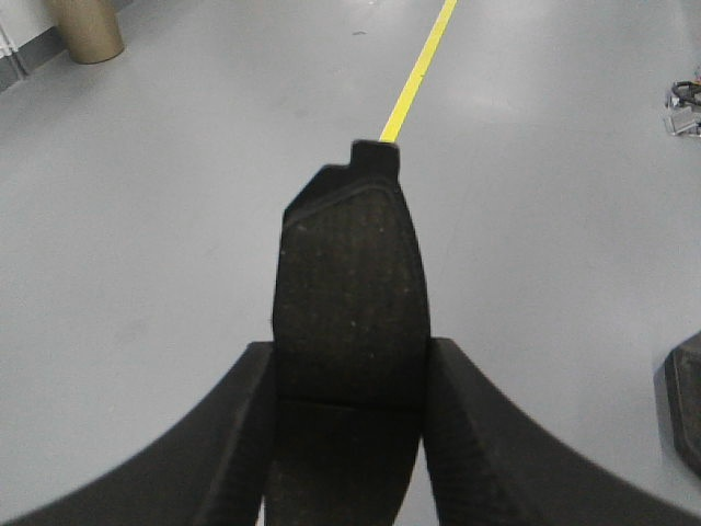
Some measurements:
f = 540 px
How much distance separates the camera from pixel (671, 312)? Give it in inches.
approximately 52.0 inches
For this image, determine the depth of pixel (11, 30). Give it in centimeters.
approximately 225.8 centimeters
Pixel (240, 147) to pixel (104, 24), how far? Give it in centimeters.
approximately 101.0 centimeters
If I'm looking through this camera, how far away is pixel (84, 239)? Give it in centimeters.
approximately 161.5 centimeters
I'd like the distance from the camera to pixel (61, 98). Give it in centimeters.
approximately 222.9 centimeters
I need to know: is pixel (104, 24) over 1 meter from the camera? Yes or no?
yes
